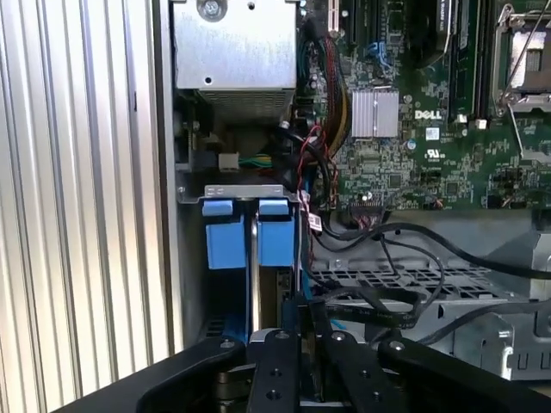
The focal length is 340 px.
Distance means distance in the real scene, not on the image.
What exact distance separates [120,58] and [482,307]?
1.235ft

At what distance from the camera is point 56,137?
1.078ft

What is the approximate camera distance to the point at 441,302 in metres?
0.264

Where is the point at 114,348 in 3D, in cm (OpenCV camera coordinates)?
(-16.8, 14.4, 35.3)

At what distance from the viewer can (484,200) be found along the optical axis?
33.9 centimetres

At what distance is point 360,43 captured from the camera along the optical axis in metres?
0.312

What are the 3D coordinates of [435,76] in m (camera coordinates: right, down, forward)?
(0.151, -0.127, 0.319)

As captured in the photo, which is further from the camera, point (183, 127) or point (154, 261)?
point (154, 261)

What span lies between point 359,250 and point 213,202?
205mm

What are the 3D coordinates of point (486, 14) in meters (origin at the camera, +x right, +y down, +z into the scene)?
(0.192, -0.179, 0.305)

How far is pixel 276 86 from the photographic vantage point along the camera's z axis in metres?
0.176

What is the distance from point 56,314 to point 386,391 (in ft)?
1.216

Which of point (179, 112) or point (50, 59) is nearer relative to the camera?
point (179, 112)

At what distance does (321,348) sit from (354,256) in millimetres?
249

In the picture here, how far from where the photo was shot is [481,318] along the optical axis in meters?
0.231

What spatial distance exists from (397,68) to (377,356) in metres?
0.291

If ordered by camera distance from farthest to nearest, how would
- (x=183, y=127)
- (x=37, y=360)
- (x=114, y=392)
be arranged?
(x=37, y=360) → (x=183, y=127) → (x=114, y=392)

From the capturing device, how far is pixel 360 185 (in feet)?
1.078

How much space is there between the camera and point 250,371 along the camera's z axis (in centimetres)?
10.1

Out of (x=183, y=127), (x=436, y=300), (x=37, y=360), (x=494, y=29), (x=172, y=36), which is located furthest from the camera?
(x=37, y=360)

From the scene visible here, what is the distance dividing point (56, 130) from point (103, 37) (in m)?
0.101

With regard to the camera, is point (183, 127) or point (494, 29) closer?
point (183, 127)

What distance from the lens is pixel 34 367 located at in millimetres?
350
